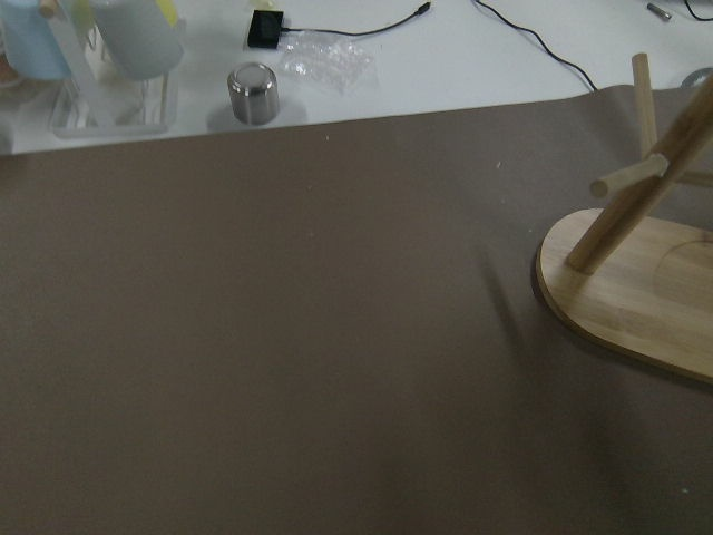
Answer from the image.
the storage rack located at x=628, y=295 distance from lens: 40.6cm
the spot at x=142, y=369 depth: 36.5cm
